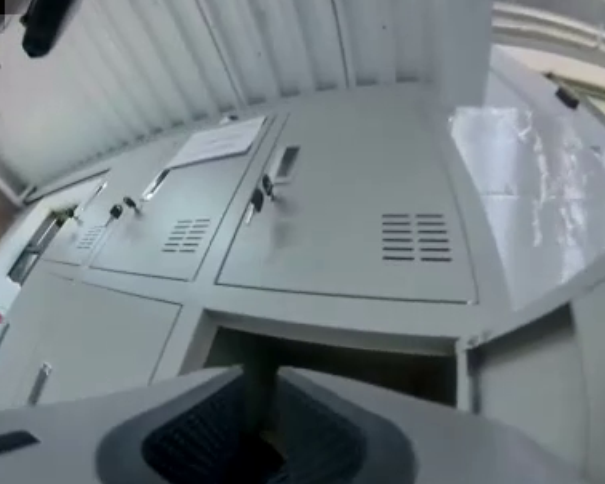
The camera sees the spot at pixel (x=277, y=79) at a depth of 1.41 m.
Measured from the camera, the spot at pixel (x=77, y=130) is 1.76 m away.
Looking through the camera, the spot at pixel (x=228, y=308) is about 0.23 m away.
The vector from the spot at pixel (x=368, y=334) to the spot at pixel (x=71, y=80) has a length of 2.86 m.
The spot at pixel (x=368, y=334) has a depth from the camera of 0.20 m.
